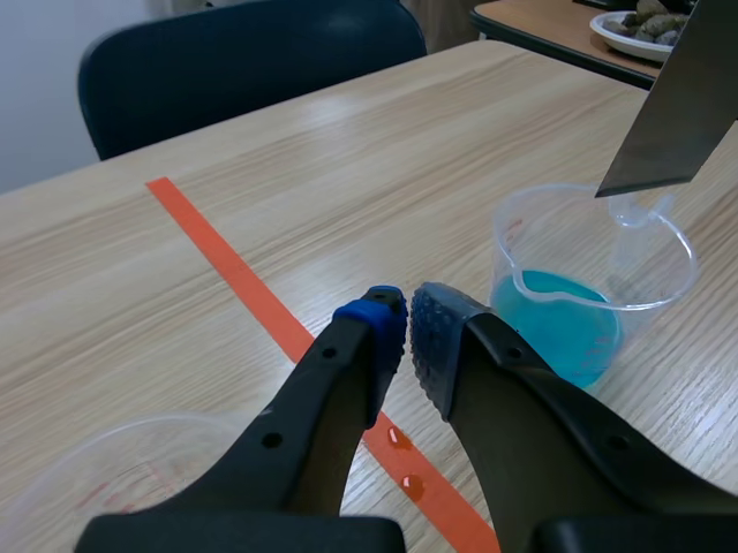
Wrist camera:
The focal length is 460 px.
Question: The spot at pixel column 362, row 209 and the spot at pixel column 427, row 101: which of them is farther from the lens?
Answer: spot at pixel column 427, row 101

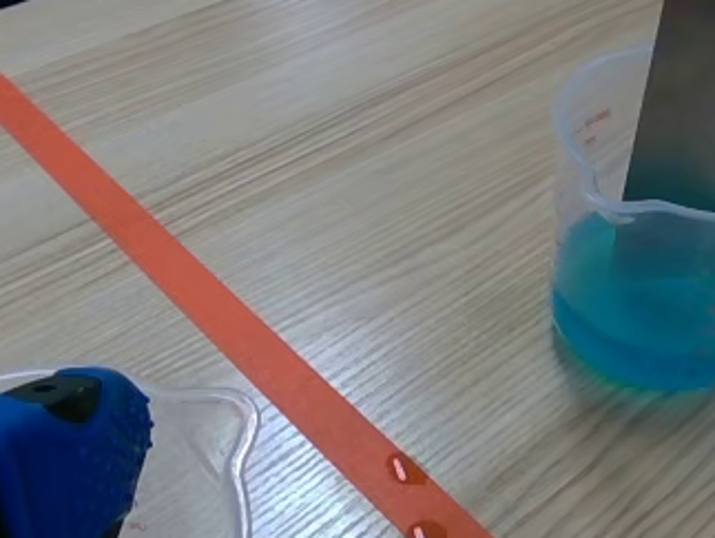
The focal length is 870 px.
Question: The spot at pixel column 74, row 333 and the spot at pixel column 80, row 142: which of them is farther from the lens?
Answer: spot at pixel column 80, row 142

